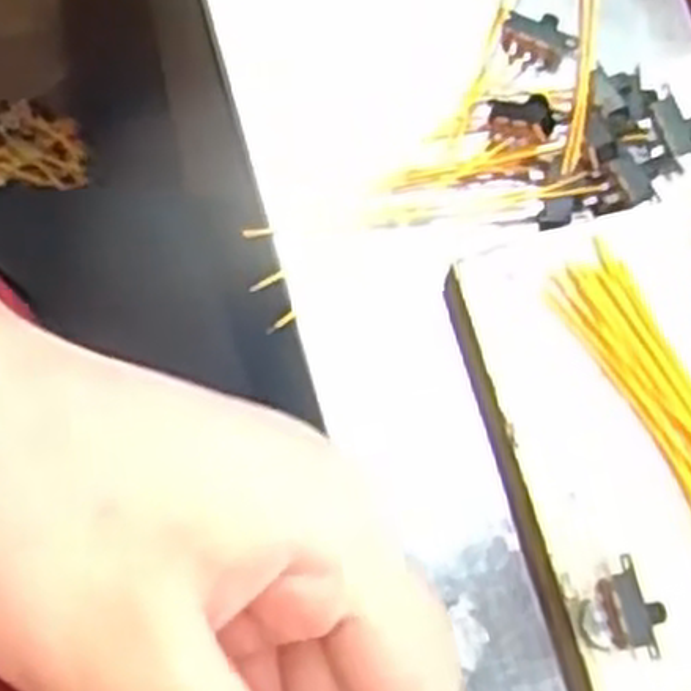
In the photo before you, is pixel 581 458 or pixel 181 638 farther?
pixel 581 458

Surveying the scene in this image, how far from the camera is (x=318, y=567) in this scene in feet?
0.70

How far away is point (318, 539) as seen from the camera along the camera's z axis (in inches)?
8.38

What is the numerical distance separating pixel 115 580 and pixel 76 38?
0.77 metres

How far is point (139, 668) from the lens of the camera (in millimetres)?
196

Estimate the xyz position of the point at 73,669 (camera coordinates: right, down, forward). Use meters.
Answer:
(-0.045, 0.054, 0.197)

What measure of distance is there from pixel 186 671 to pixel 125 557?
0.069 feet

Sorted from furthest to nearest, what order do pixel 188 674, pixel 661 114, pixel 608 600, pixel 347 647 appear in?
pixel 661 114
pixel 608 600
pixel 347 647
pixel 188 674

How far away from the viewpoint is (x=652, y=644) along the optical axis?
0.27 metres

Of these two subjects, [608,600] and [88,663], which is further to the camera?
[608,600]

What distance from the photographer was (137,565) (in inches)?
7.72

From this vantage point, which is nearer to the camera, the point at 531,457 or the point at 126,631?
the point at 126,631

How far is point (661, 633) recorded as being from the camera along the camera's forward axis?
0.872 ft

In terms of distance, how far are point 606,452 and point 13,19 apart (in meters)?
0.70

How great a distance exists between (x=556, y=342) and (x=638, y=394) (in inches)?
0.88

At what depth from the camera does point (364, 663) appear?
22.0cm

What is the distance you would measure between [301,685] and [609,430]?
96mm

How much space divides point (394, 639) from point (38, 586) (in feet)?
0.21

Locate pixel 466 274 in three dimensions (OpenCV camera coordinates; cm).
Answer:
(3.0, -1.7, 28.9)

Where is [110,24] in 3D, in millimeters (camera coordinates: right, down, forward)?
(-180, -247, 881)

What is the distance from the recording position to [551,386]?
282 millimetres

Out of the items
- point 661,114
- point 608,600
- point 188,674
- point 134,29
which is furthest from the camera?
point 134,29

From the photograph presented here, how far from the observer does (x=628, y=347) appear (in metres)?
0.28
